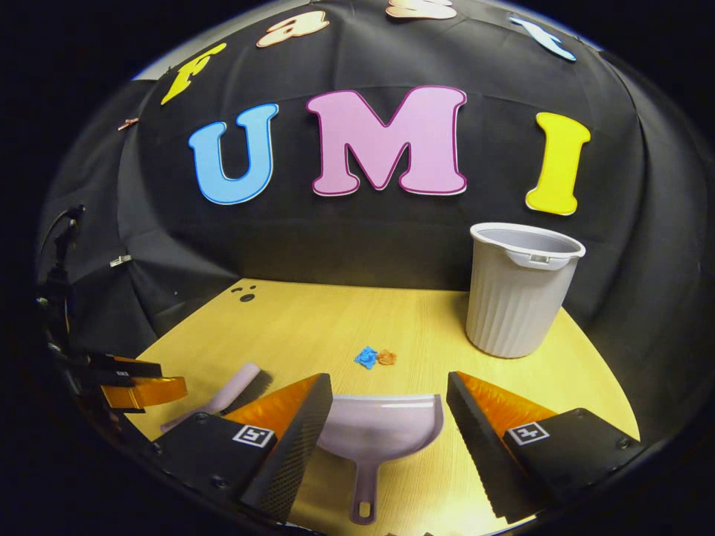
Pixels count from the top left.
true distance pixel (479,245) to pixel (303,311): 47.1 centimeters.
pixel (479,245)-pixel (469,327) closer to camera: Pixel (479,245).
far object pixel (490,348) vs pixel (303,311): Pixel (303,311).
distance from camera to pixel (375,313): 59.4 centimeters.
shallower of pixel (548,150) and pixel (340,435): Pixel (340,435).
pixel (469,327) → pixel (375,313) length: 24.0 centimeters.
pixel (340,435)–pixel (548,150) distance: 80.1 centimeters.
